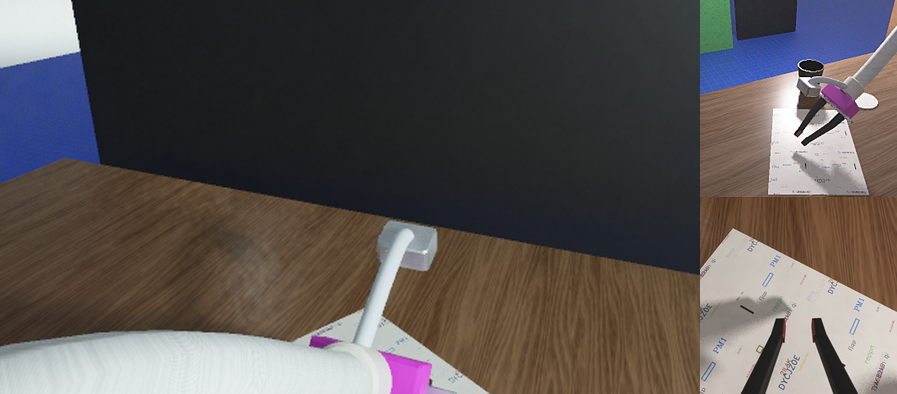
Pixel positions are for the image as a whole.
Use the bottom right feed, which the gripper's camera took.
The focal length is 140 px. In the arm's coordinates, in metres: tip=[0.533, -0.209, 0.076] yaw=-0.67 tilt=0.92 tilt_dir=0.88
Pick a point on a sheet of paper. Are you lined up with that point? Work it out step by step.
Sheet of paper: pixel (797, 295)
Going straight down, the gripper lands at: (797, 323)
Gap right in the picture ≈ 0.000 m
Gap up in the picture ≈ 0.033 m
Picture right, in the arm's axes = (cos(yaw), sin(yaw)) = (cos(-0.67), sin(-0.67)) = (0.784, -0.621)
Picture up, in the arm's axes = (-sin(yaw), cos(yaw)) = (0.621, 0.784)
Move = gap right * picture right + gap up * picture up = 0.000 * (0.784, -0.621) + 0.033 * (0.621, 0.784) = (0.020, 0.026) m
Goal = tip + move = (0.533, -0.209) + (0.020, 0.026) = (0.553, -0.183) m
Length of the move = sqrt(0.020^2 + 0.026^2) = 0.033 m
Lined up (within 0.02 m)? 0.033 >= 0.02, so no
